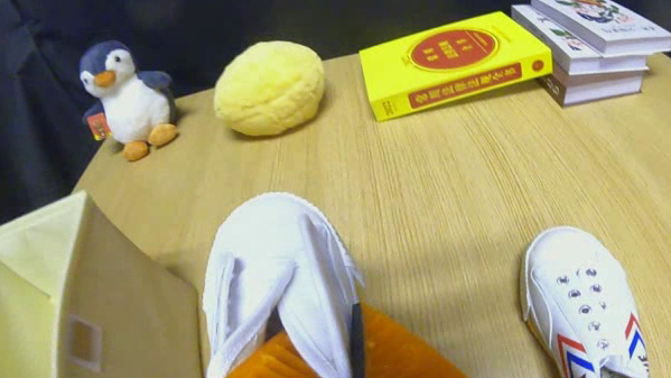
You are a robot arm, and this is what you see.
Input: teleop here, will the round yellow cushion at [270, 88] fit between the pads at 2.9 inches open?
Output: No.
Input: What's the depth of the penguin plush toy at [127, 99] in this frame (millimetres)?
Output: About 536 millimetres.
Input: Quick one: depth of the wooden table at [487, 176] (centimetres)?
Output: About 38.2 centimetres.
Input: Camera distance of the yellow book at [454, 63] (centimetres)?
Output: About 47.6 centimetres.
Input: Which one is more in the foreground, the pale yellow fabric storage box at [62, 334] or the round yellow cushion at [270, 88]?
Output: The pale yellow fabric storage box.
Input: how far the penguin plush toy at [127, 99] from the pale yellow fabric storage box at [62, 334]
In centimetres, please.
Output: About 50.4 centimetres.
